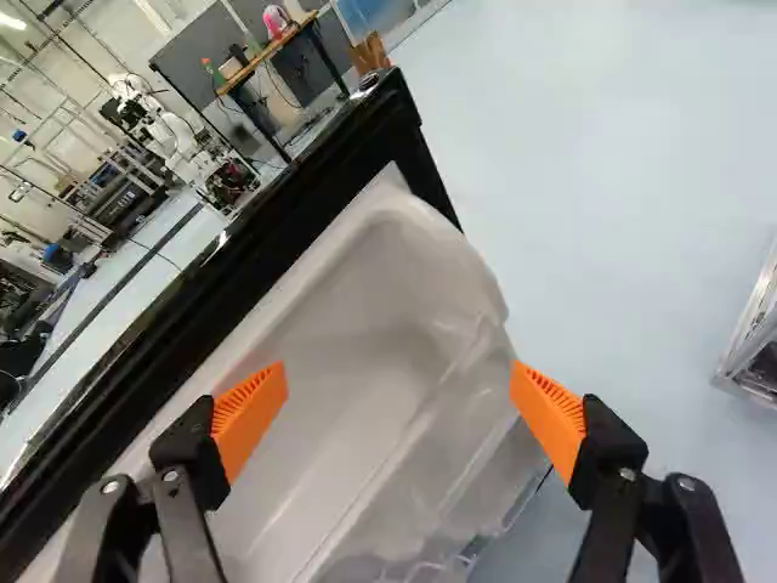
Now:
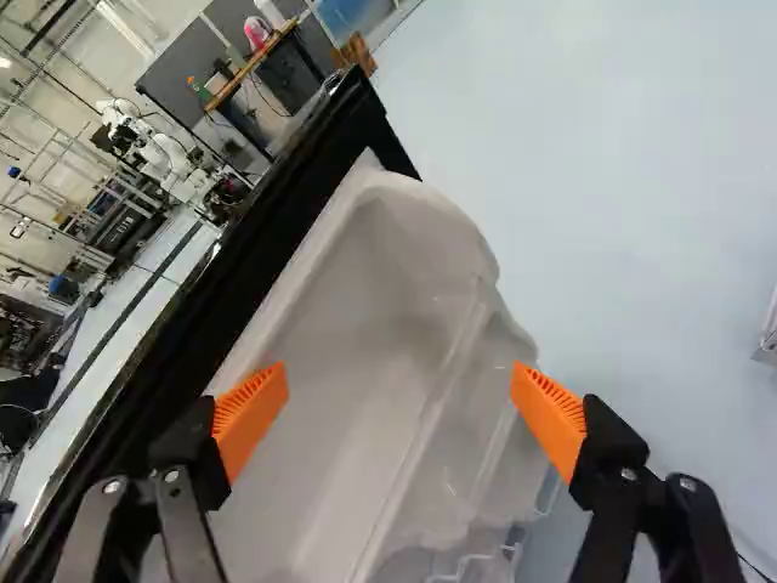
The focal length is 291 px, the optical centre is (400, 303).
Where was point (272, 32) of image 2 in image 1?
[291, 22]
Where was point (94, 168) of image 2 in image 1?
[100, 139]
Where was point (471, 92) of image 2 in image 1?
[479, 103]
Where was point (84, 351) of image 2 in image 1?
[72, 322]
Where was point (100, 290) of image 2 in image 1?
[94, 262]
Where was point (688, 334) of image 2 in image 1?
[655, 356]
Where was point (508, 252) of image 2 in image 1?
[496, 262]
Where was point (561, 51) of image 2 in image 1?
[569, 72]
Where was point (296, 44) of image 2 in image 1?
[313, 37]
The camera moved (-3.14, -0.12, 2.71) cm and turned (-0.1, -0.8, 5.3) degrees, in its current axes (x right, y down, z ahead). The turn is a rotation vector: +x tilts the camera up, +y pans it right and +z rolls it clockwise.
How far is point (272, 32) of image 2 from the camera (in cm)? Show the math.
In image 1: (291, 22)
Lens distortion: small
Without the rotation = (291, 22) rotated by (0.1, 0.8, -5.3) degrees = (270, 34)
Parallax in x = 270 - 272 = -2 px, too small to triangulate
Estimated depth ≈ 237.2 cm
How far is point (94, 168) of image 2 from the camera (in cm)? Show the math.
In image 1: (100, 139)
Lens distortion: too large to triangulate
Estimated depth ≈ 450.6 cm
